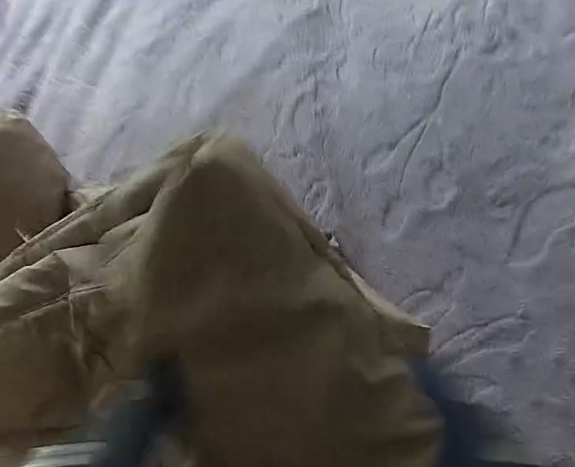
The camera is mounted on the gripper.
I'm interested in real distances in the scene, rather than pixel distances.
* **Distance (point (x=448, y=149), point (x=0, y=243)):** 0.197 m
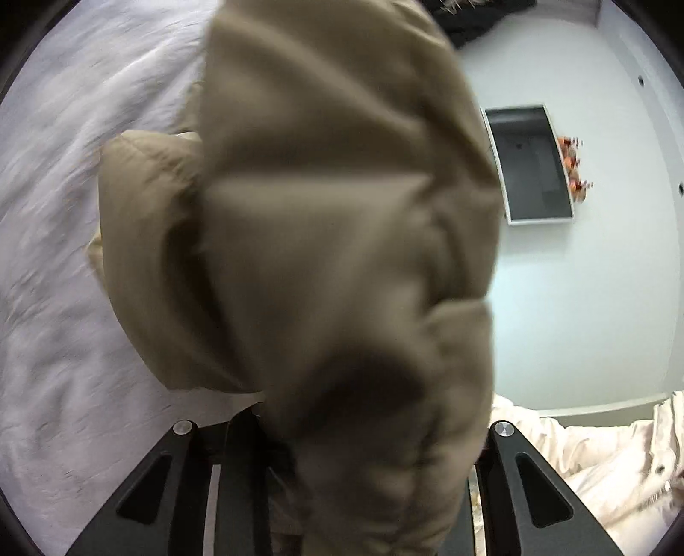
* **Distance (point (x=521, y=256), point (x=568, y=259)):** 0.309 m
